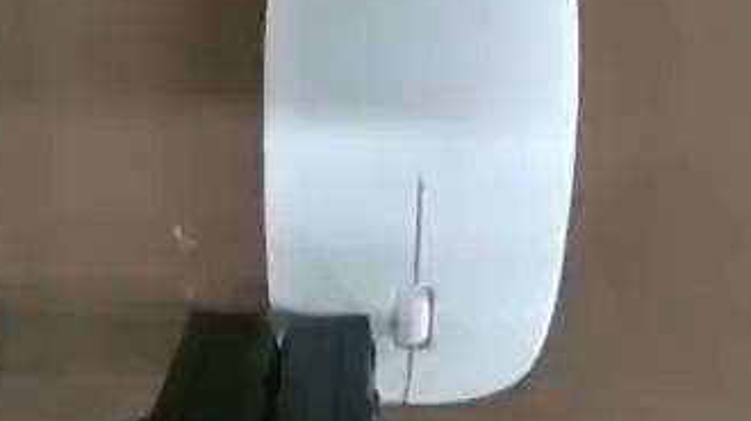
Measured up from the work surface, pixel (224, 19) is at 0 mm.
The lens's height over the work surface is 174 mm.
